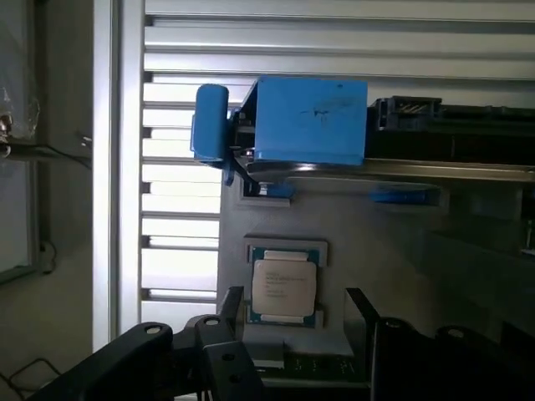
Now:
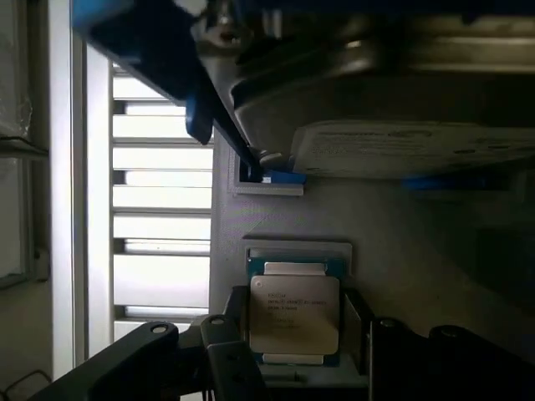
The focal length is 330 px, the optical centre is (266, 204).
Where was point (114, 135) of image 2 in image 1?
[144, 155]
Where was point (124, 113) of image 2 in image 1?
[150, 137]
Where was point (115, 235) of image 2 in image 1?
[143, 233]
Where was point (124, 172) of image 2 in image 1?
[150, 183]
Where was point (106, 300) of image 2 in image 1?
[135, 284]
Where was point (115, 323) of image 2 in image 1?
[142, 303]
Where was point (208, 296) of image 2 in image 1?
[216, 282]
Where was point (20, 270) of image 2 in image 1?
[27, 262]
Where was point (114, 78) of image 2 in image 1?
[144, 110]
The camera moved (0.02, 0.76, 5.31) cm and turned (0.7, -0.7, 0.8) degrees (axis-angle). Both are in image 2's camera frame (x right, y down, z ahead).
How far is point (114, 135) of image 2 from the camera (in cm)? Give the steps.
Match in image 1: (144, 155)
Lens distortion: small
With the camera's turn undone = (144, 155) rotated by (-0.7, 0.7, -0.8) degrees = (148, 161)
Disparity in x = 148 - 114 = 34 px
Pixels from centre = 148 - 266 = -118 px
Depth = (focal length * move right - pixels from centre * move ahead) / disparity = (330 * 0.02 - (-118) * 5.31) / 34 = (6.6 - (-626.58)) / 34 = 633.18 / 34 = 18.6 cm
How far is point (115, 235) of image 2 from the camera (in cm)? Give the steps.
Match in image 1: (143, 233)
Lens distortion: small
With the camera's turn undone = (143, 233) rotated by (-0.7, 0.7, -0.8) degrees = (148, 239)
Disparity in x = 148 - 115 = 33 px
Pixels from centre = 148 - 266 = -118 px
Depth = (focal length * move right - pixels from centre * move ahead) / disparity = (330 * 0.02 - (-118) * 5.31) / 33 = (6.6 - (-626.58)) / 33 = 633.18 / 33 = 19.2 cm
